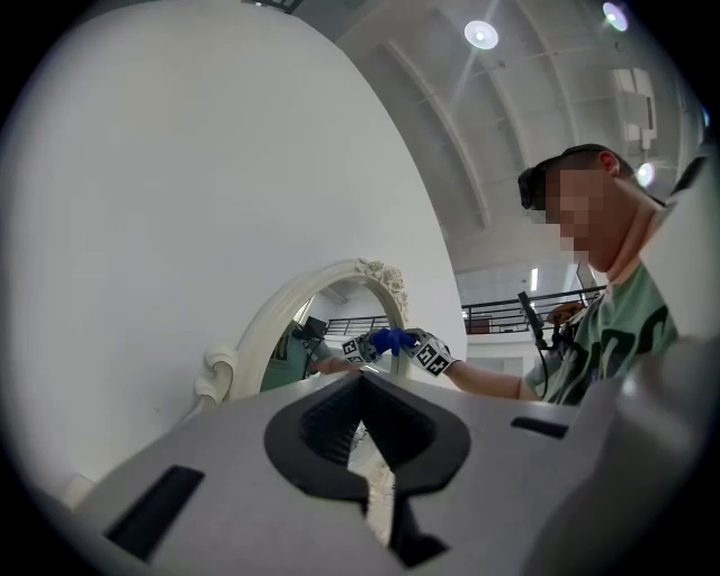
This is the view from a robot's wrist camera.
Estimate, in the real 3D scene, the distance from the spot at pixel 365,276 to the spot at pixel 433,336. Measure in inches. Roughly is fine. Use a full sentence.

The Euclidean distance from the spot at pixel 365,276 to the spot at pixel 433,336 measures 11 in.

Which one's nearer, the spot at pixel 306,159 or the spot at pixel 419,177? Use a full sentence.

For the spot at pixel 306,159 versus the spot at pixel 419,177, closer to the camera is the spot at pixel 306,159.

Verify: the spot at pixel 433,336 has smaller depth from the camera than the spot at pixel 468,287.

yes

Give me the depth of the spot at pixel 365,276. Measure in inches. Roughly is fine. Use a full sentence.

The range from the camera to the spot at pixel 365,276 is 19 in.

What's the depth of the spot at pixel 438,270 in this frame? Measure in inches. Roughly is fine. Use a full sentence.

The camera sees the spot at pixel 438,270 at a depth of 46 in.

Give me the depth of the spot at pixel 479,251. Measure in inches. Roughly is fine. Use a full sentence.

The camera sees the spot at pixel 479,251 at a depth of 178 in.

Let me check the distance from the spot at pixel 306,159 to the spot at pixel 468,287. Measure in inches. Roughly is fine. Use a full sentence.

The Euclidean distance from the spot at pixel 306,159 to the spot at pixel 468,287 measures 244 in.

